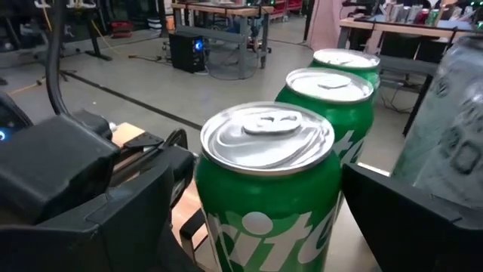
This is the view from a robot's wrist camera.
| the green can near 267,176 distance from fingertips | 2 cm |
